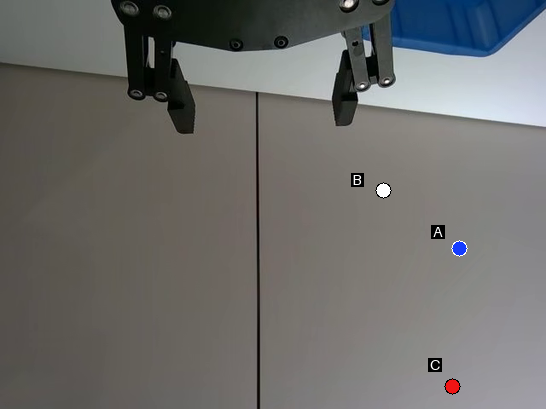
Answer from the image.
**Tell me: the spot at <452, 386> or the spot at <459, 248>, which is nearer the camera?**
The spot at <452, 386> is in front.

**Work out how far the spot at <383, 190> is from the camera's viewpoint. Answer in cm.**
I'd say 60.1 cm.

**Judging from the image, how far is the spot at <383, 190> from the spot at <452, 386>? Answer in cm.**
~33.2 cm

